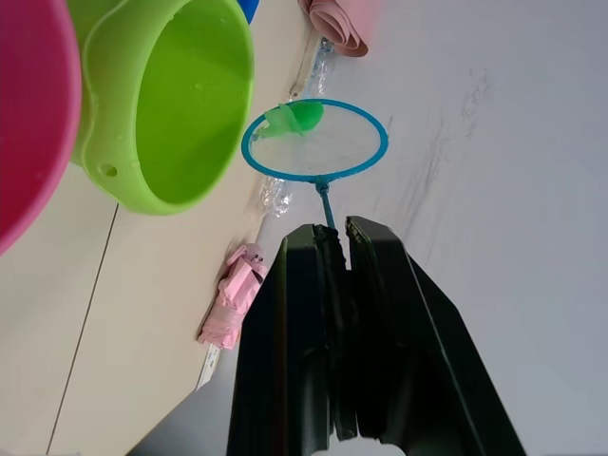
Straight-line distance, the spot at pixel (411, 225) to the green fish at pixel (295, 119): 21.3 in.
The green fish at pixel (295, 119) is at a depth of 8.1 in.
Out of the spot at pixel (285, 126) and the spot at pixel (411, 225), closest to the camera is the spot at pixel (285, 126).
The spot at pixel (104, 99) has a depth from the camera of 5.3 in.
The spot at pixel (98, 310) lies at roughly 14.1 in from the camera.
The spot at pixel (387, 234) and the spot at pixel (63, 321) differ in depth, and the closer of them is the spot at pixel (387, 234).
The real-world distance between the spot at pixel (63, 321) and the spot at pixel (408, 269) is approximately 13.6 in.
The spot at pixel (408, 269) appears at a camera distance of 2.7 in.
